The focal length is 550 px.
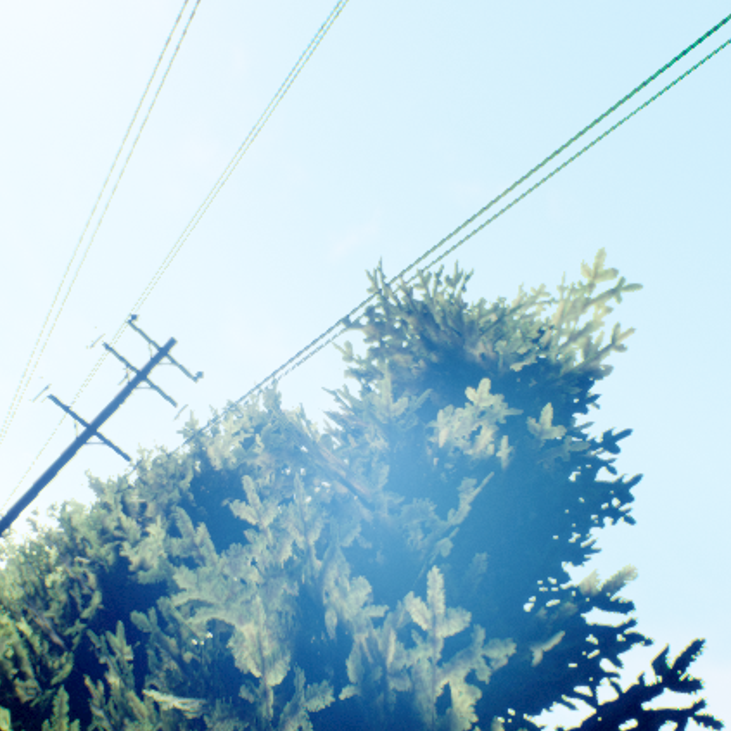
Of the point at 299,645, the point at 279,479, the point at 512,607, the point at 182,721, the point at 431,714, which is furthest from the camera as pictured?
the point at 279,479

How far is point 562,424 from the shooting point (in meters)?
3.78

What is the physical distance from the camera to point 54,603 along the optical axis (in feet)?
22.1

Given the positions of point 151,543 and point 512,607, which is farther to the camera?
point 151,543

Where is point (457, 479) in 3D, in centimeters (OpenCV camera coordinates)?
(57, 76, 357)

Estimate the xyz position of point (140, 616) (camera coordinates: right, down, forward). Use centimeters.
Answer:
(-122, 137, 274)

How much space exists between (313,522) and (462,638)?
34.4 inches

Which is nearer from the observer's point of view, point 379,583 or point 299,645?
point 299,645

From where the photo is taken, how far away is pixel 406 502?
3416 millimetres

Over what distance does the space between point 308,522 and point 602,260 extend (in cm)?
346

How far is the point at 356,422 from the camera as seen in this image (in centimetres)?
464

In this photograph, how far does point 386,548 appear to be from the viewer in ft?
9.93

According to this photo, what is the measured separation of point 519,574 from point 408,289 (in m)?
2.26

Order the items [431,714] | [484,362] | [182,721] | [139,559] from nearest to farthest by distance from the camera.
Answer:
[431,714] → [182,721] → [484,362] → [139,559]

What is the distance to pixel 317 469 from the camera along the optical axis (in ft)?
12.6

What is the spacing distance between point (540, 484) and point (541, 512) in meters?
0.17

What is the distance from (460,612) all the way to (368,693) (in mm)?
476

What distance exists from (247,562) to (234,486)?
4221 mm

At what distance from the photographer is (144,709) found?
247 centimetres

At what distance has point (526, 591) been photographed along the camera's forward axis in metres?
3.37

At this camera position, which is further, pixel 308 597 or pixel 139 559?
pixel 139 559

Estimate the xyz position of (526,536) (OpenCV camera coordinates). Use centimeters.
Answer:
(99, 110, 351)

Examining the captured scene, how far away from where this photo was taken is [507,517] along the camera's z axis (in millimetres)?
3543
